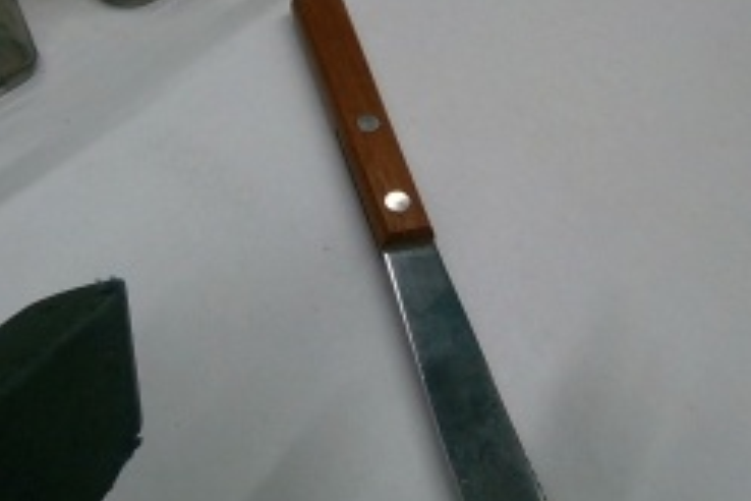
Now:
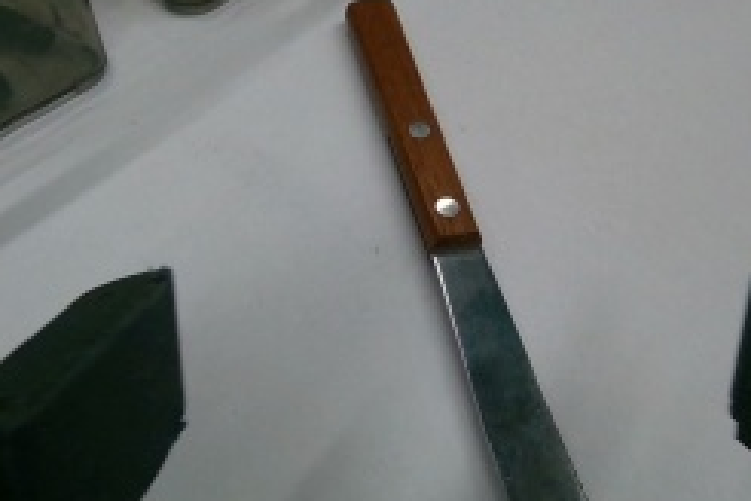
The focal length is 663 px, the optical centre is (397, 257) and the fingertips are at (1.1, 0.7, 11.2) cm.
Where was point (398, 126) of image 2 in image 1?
[346, 120]
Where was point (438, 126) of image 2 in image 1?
[387, 119]
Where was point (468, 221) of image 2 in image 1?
[419, 216]
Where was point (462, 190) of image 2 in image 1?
[413, 185]
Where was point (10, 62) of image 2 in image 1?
out of view
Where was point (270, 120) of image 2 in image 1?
[213, 115]
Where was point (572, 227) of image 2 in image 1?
[527, 220]
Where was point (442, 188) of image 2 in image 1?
[392, 182]
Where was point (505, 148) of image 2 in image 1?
[457, 140]
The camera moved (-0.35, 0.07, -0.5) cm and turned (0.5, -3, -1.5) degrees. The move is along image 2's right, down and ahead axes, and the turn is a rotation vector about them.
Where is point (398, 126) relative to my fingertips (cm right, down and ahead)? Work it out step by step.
Same point in image 1: (346, 120)
Lens distortion: small
Corrected for the turn = (346, 120) rotated by (-0.5, 3, 1.5) degrees = (384, 126)
Shift in x = 384 - 398 = -14 px
Pixels from centre = 384 - 397 = -13 px
Depth = (focal length * move right - pixels from centre * move ahead) / shift = (663 * (-0.35) - (-13) * (-0.5)) / (-14) = (-232.05 - 6.5) / (-14) = -238.55 / (-14) = 17.0 cm
Right of the camera = (x - centre x) * depth / focal length = (398 - 397) * 17.0 / 663 = 0.0 cm
Down from the camera = (y - centre y) * depth / focal length = (126 - 257) * 17.0 / 663 = -3.4 cm
Offset = (right, down, depth) - fingertips = (0.0, -3.4, 17.0) - (1.1, 0.7, 11.2) = (-1.1, -4.1, 5.8) cm
Would closing now pinch that exact spot? no
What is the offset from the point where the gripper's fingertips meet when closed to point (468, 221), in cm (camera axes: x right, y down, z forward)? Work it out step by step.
Same point in image 1: (419, 216)
Lens distortion: small
Corrected for the turn = (419, 216) rotated by (-0.5, 3, 1.5) degrees = (455, 223)
Shift in x = 455 - 468 = -13 px
Pixels from centre = 455 - 397 = 58 px
Depth = (focal length * move right - pixels from centre * move ahead) / shift = (663 * (-0.35) - 58 * (-0.5)) / (-13) = (-232.05 - (-29)) / (-13) = -203.05 / (-13) = 15.6 cm
Right of the camera = (x - centre x) * depth / focal length = (468 - 397) * 15.6 / 663 = 1.7 cm
Down from the camera = (y - centre y) * depth / focal length = (221 - 257) * 15.6 / 663 = -0.8 cm
Offset = (right, down, depth) - fingertips = (1.7, -0.8, 15.6) - (1.1, 0.7, 11.2) = (0.6, -1.5, 4.4) cm
Would closing now pinch that exact spot? no
